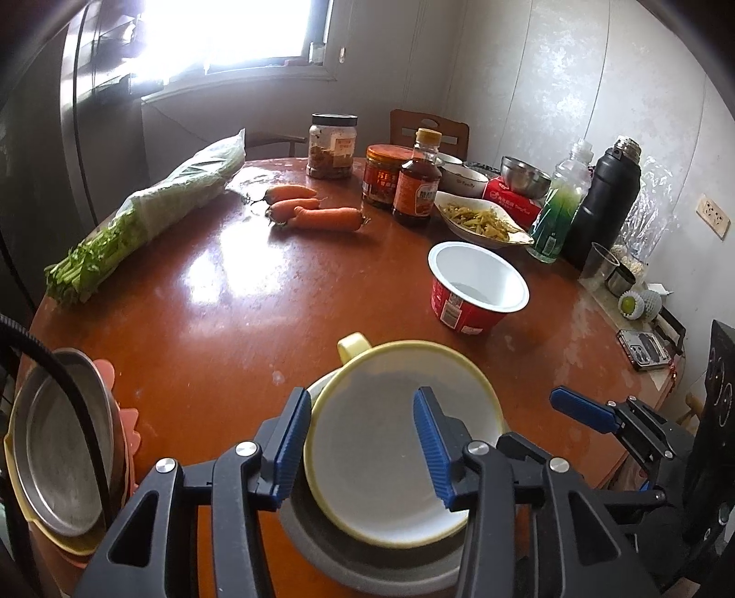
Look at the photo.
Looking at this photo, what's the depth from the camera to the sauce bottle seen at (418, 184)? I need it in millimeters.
Approximately 361 mm.
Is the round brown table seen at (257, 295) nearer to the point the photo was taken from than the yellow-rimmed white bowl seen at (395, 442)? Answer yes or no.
no
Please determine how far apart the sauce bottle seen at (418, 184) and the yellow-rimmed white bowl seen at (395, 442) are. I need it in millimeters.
~343 mm
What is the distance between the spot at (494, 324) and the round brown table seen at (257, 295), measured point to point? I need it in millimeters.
Approximately 240 mm.
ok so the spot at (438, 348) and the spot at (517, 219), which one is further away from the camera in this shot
The spot at (517, 219) is further.
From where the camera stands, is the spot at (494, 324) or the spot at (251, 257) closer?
The spot at (494, 324), it seems.
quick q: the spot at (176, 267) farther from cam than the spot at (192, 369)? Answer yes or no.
yes
